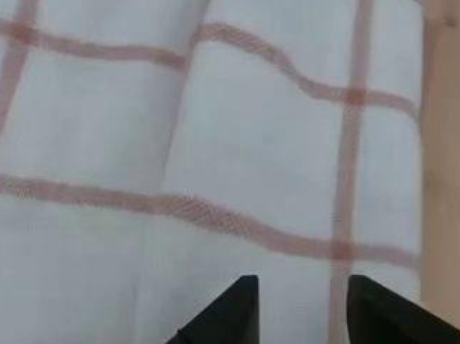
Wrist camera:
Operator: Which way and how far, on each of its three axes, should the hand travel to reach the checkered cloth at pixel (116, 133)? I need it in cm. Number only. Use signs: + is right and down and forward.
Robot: (-6.1, -3.1, 6.0)
